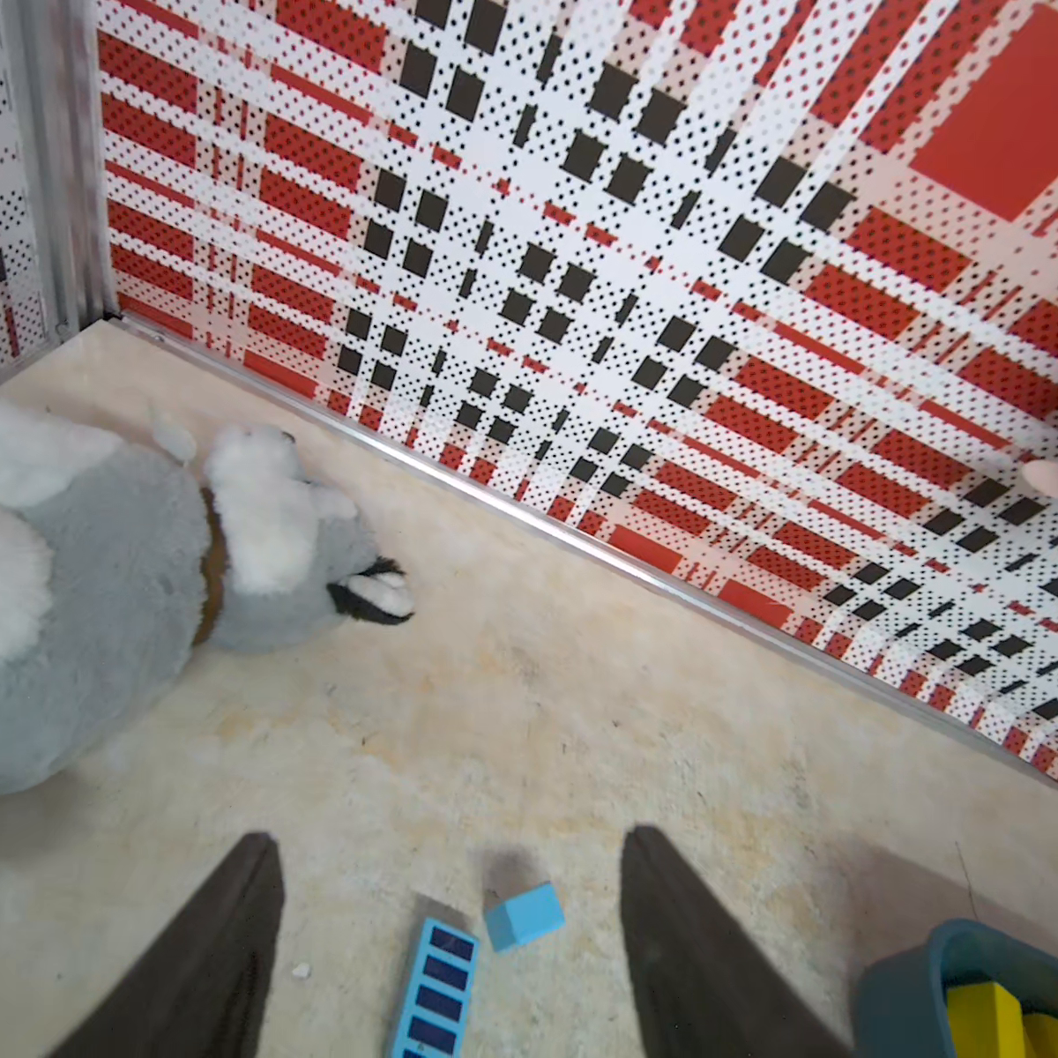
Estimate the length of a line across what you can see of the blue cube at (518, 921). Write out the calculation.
Real span: about 3.7 cm
Opposite edges: (488, 934), (559, 904)
Apparent span = sqrt((559 - 488)^2 + (934 - 904)^2) = 77 px
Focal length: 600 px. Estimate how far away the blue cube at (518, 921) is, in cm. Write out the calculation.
Depth = focal length * real span / apparent span = 600 * 3.7 / 77 = 28.8 cm
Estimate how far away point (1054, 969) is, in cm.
32.5
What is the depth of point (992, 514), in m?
0.450
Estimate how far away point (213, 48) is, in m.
0.371
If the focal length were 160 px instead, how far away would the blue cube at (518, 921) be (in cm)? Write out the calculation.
Depth = focal length * real span / apparent span = 160 * 3.7 / 77 = 7.7 cm
